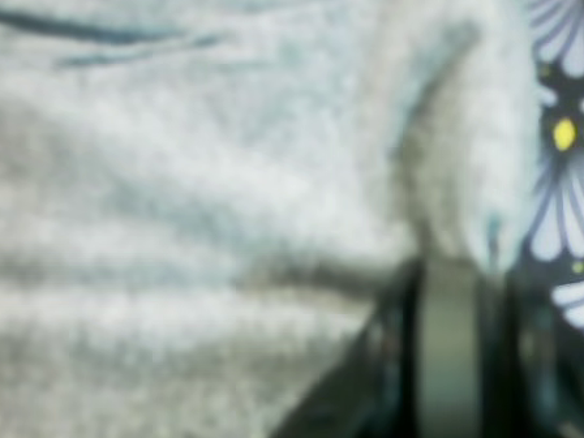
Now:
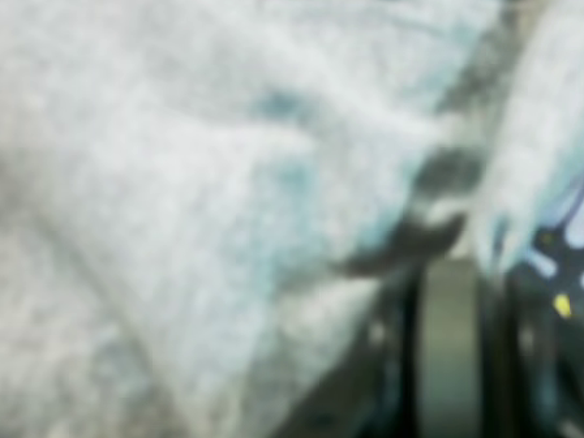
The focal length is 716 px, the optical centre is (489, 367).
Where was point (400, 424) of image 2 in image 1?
on the gripper
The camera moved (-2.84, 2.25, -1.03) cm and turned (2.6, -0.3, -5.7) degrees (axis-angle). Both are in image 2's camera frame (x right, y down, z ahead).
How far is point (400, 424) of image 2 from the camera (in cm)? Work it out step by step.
Match in image 1: it moves with the camera, so can't triangulate
Depth ≈ 9.4 cm
